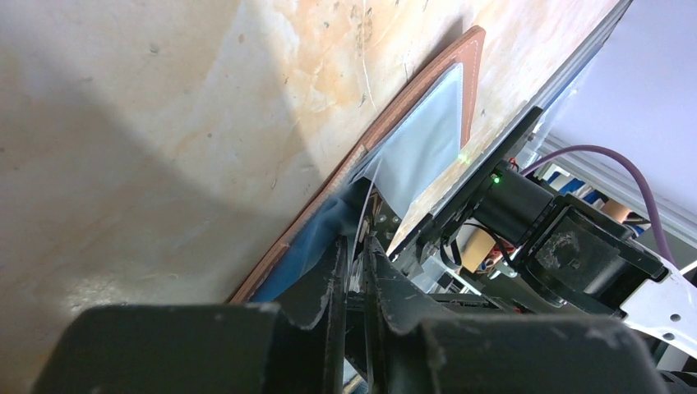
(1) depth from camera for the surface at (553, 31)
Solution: 228 millimetres
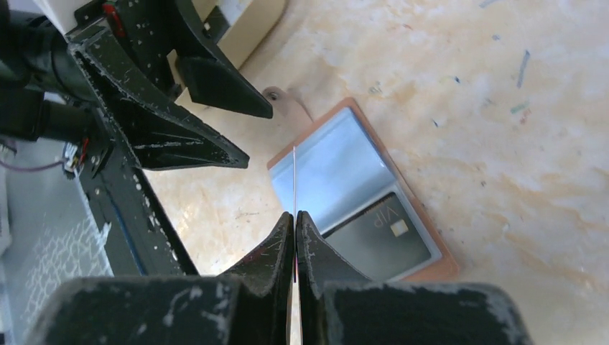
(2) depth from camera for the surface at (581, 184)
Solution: 178 millimetres
